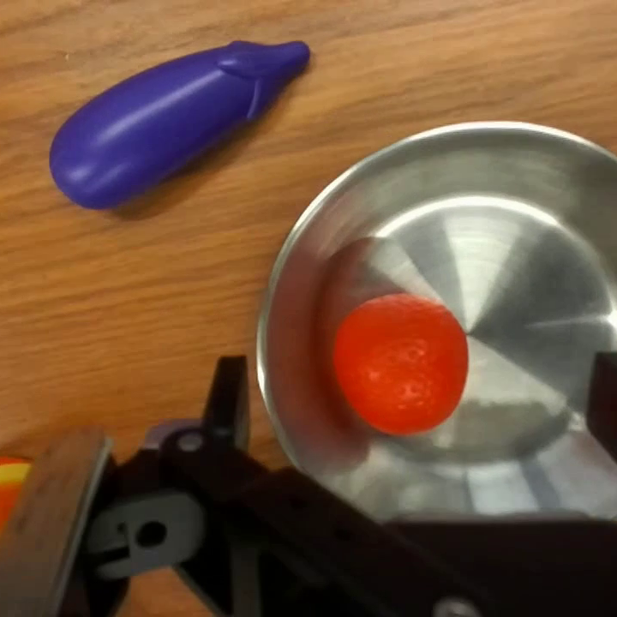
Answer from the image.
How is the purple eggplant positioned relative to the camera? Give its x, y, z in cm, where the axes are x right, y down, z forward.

(-4.8, -5.6, 19.4)

